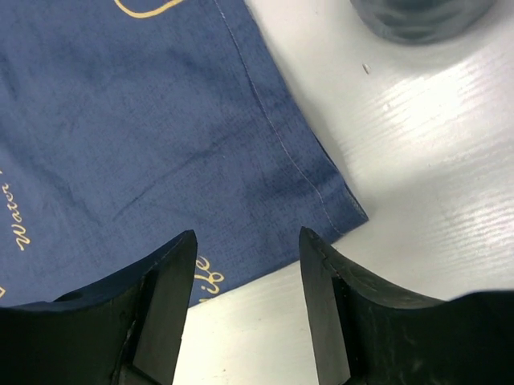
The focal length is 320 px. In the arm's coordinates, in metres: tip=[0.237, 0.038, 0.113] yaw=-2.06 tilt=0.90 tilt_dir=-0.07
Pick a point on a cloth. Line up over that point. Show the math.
Cloth: pixel (152, 123)
Spot straight below the gripper: (306, 213)
Gap right in the picture ≈ -0.136 m
Gap up in the picture ≈ 0.072 m
Picture right, in the arm's axes = (cos(yaw), sin(yaw)) = (cos(-2.06), sin(-2.06)) = (-0.470, -0.883)
Picture up, in the arm's axes = (-sin(yaw), cos(yaw)) = (0.883, -0.470)
Move = gap right × picture right + gap up × picture up = -0.136 × (-0.470, -0.883) + 0.072 × (0.883, -0.470) = (0.127, 0.086) m
Goal = tip + move = (0.237, 0.038) + (0.127, 0.086) = (0.364, 0.124) m
Length of the move = √(0.127² + 0.086²) = 0.153 m
Lined up to begin with (within 0.02 m)? 0.153 ≥ 0.02, so no
